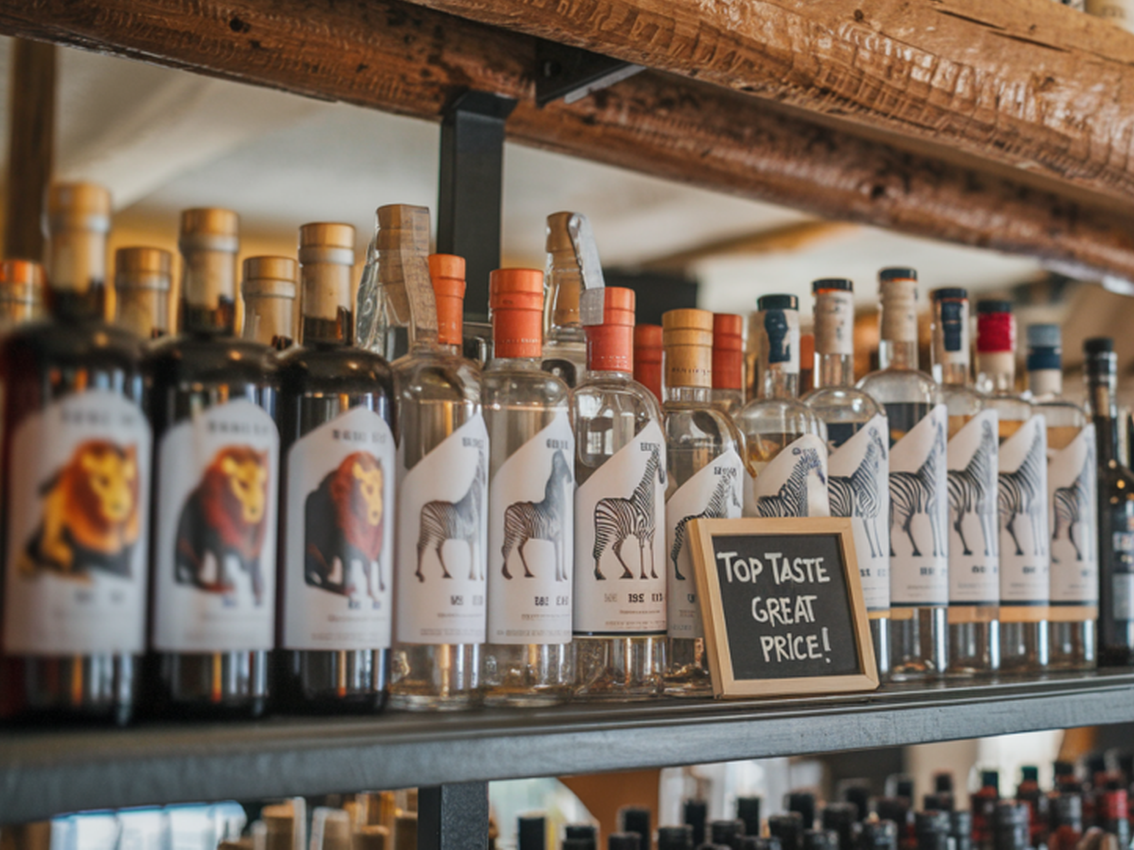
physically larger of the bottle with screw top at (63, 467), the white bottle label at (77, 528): bottle with screw top
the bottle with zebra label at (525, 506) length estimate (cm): 28.0
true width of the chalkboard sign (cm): 12.3
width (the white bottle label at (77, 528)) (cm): 6.8
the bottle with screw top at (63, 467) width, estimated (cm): 7.6
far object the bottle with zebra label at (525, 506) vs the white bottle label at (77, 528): bottle with zebra label
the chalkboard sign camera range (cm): 129.6
